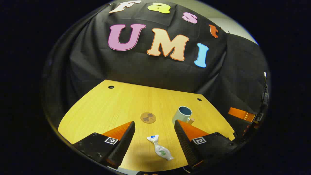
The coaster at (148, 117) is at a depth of 38.1 cm.
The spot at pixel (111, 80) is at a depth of 66.2 cm.
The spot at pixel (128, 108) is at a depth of 40.9 cm.
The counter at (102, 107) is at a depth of 34.8 cm.
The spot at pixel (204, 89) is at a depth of 79.5 cm.
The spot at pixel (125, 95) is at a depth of 51.6 cm.
